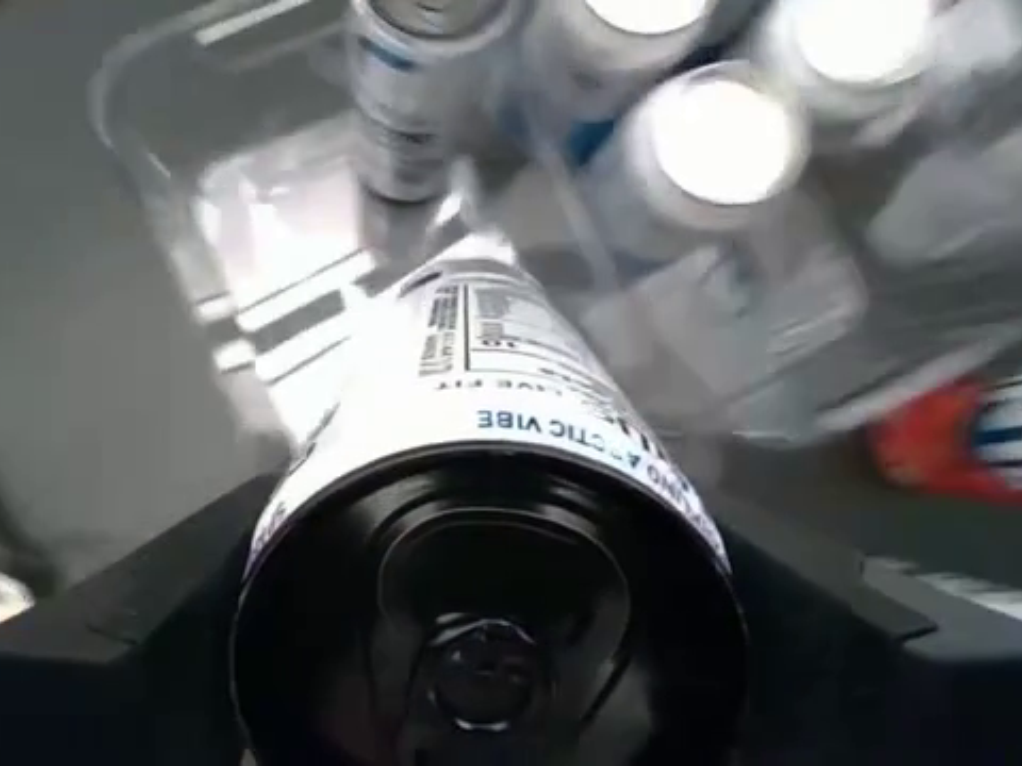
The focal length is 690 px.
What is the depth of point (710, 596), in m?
0.068
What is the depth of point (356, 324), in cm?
37.1
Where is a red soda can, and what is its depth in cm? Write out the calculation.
Pixel: (988, 443)
Edges: (979, 381), (979, 496)
Apparent size = 496 - 381 = 115 px
True size ≈ 5.5 cm
Depth = focal length × true size / apparent size = 690 × 5.5 / 115 = 33.0 cm
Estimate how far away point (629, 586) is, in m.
0.070
